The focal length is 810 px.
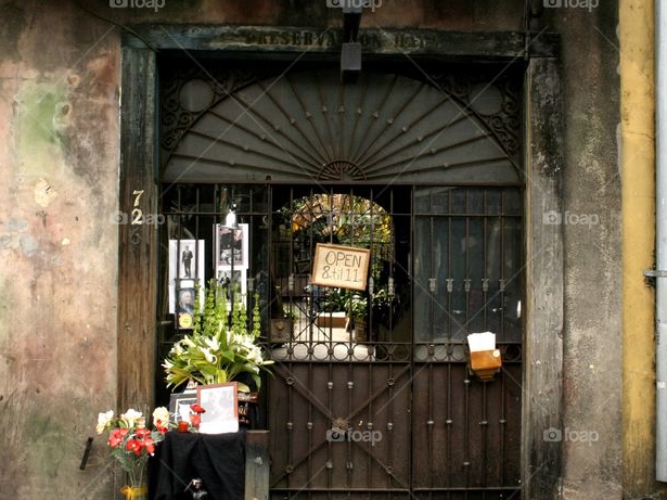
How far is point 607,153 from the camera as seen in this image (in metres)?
6.26

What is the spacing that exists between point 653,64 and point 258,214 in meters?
3.29

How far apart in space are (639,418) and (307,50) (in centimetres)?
382

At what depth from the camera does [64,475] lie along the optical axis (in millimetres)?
6169

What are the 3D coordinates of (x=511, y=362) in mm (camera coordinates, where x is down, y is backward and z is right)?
(898, -6463, 1416)

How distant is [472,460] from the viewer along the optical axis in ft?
21.2

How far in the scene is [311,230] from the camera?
21.2 feet

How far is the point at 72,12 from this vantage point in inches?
243

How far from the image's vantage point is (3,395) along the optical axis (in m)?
6.17

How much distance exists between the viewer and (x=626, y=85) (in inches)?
248

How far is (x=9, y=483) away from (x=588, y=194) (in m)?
4.95

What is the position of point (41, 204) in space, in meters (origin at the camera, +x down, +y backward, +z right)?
(-0.35, -6.19, -2.23)

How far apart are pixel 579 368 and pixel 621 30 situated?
8.65ft

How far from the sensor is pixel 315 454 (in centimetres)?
644

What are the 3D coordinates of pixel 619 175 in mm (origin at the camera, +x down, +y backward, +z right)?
(-579, -6262, 2214)

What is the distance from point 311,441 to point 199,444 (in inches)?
42.6

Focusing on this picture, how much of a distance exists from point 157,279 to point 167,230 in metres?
0.40

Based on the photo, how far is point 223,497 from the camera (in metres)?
5.65
